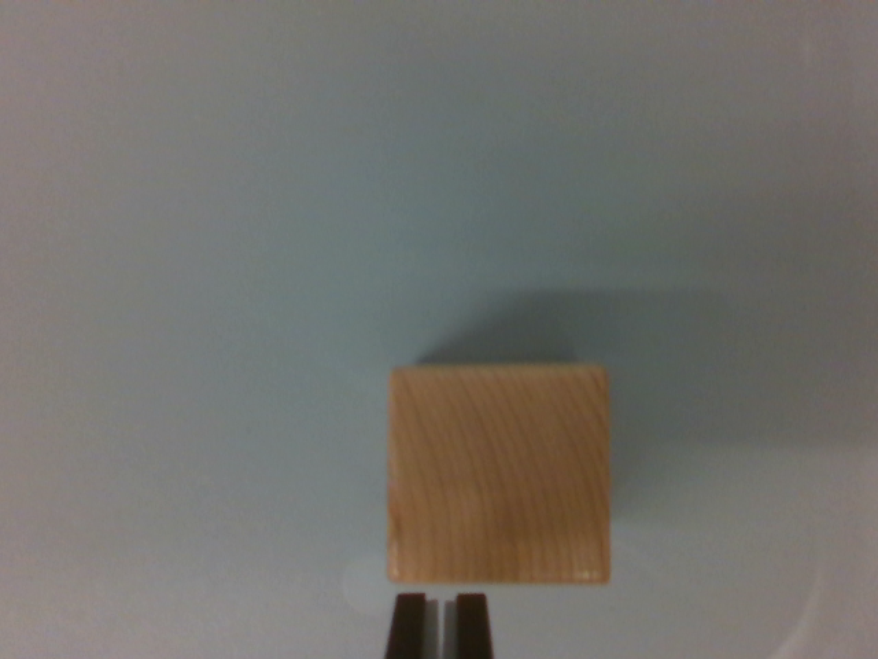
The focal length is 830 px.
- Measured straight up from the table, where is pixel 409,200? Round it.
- 0 inches
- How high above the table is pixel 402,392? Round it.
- 2 inches
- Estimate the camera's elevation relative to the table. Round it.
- 8 inches
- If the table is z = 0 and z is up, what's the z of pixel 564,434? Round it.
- 2 inches
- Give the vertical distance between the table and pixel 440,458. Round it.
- 2 inches
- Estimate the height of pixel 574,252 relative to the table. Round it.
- 0 inches
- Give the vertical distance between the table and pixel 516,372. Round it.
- 2 inches
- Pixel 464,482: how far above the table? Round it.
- 2 inches
